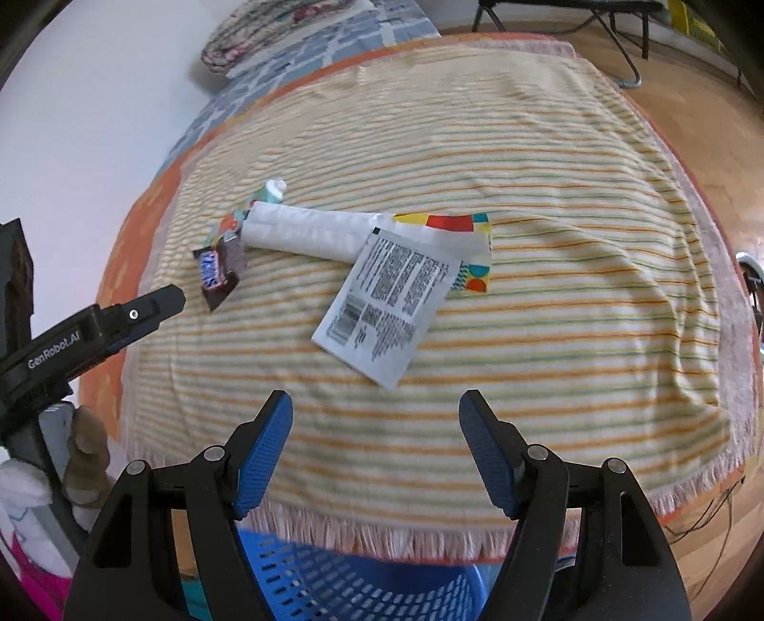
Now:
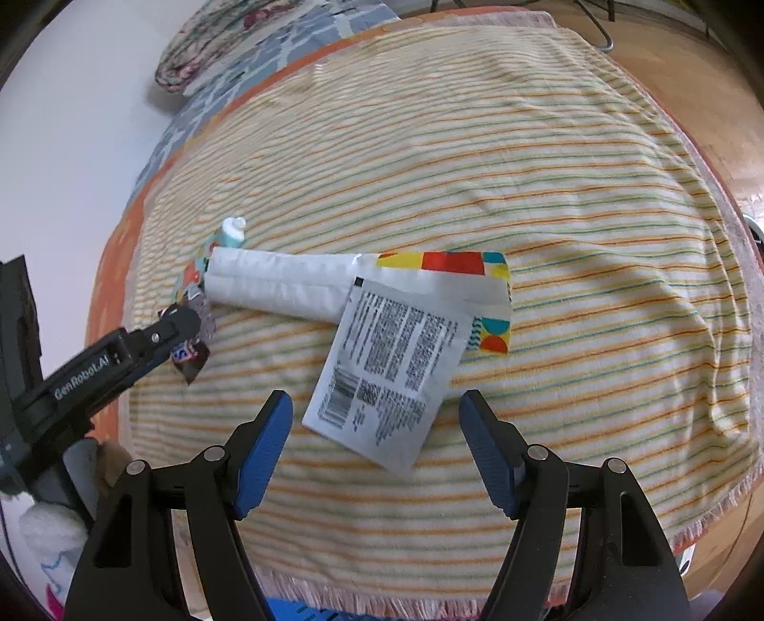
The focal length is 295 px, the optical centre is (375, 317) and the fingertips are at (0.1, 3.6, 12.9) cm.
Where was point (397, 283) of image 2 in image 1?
[406, 233]
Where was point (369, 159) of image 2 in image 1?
[395, 148]
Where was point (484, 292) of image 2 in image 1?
[471, 244]
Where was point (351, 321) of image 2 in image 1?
[366, 259]
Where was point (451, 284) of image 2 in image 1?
[447, 238]
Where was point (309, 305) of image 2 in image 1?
[334, 246]
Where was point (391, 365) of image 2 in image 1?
[392, 293]
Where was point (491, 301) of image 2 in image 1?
[476, 252]
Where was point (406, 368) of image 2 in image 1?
[404, 296]
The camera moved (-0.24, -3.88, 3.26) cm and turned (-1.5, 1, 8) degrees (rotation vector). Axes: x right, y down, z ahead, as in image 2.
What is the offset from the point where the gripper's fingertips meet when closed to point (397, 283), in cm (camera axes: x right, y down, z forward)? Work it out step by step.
Match in image 1: (406, 233)
Lens distortion: small
Without the rotation = (406, 233) rotated by (1.5, -1, -8) degrees = (388, 222)
Shift in y = 222 − 283 = -61 px
Pixels from centre = 222 − 317 = -95 px
Depth = (focal length × move down − pixels from centre × move ahead) / shift = (295 × (-3.88) − (-95) × 3.26) / (-61) = (-1144.6 − (-309.7)) / (-61) = -834.9 / (-61) = 13.7 cm
Right of the camera = (x − centre x) × depth / focal length = (397 − 375) × 13.7 / 295 = 1.0 cm
Down from the camera = (y − centre y) × depth / focal length = (283 − 317) × 13.7 / 295 = -1.6 cm
From the fingertips = (right, down, depth) − fingertips = (1.0, -1.6, 13.7) − (0.1, 3.6, 12.9) = (0.9, -5.2, 0.8) cm
If I closed now, would that point be between the fingertips? no
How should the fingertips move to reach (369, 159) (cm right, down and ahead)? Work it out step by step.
Match in image 1: (395, 148)
Lens distortion: too large to triangulate
Estimated depth ≈ 17.3 cm
Right of the camera ≈ -0.4 cm
Down from the camera ≈ -10.3 cm
From the fingertips = (right, down, depth) − fingertips = (-0.4, -10.3, 17.3) − (0.1, 3.6, 12.9) = (-0.5, -13.9, 4.4) cm
If I closed now, would that point be between the fingertips? no
